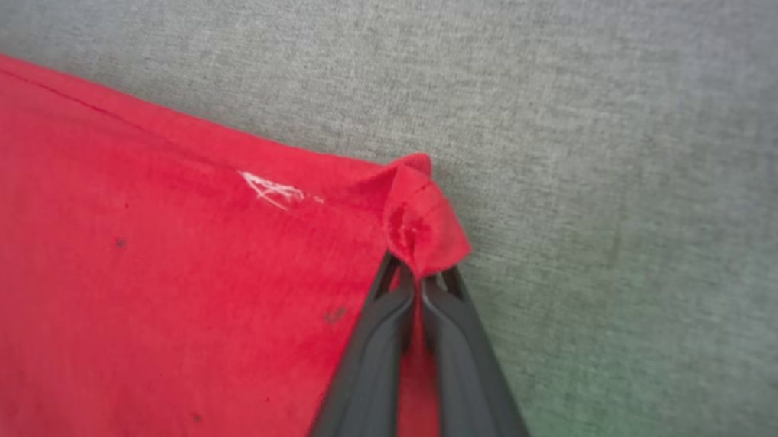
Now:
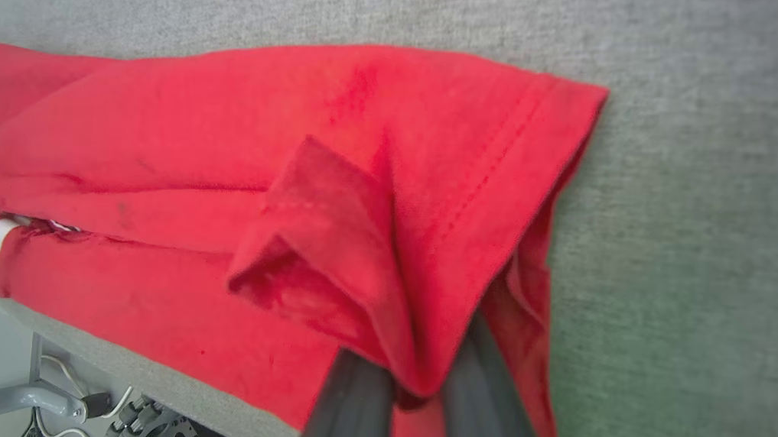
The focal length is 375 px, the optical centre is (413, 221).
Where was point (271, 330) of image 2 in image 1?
out of view
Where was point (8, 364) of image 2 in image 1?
out of view
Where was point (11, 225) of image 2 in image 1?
out of view
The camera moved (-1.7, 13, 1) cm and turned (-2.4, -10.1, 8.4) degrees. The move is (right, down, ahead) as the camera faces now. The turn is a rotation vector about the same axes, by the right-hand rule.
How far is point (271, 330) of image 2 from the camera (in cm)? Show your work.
Same point in image 1: out of view, so can't triangulate
Estimated depth ≈ 14.1 cm
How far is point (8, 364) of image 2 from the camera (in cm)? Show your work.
Same point in image 1: out of view, so can't triangulate
Estimated depth ≈ 78.7 cm
